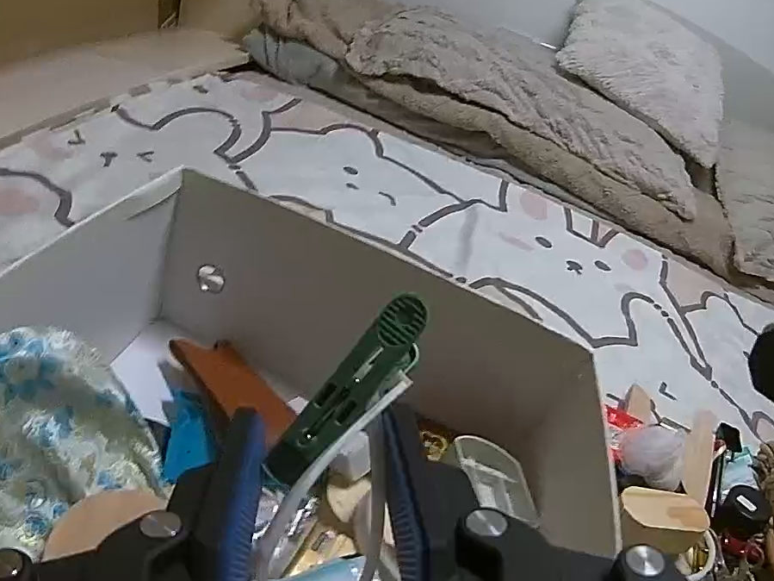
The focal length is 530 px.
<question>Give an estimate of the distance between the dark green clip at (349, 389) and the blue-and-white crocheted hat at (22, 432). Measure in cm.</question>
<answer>I'd say 13.8 centimetres.</answer>
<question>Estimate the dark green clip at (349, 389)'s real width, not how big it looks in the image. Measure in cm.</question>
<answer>It measures about 1.2 centimetres.</answer>
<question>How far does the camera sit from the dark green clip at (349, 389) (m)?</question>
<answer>About 0.115 metres.</answer>
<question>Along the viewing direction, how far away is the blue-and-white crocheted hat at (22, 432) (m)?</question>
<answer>About 0.175 metres from the camera.</answer>
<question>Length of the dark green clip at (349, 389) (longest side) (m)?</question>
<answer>Around 0.053 metres long.</answer>
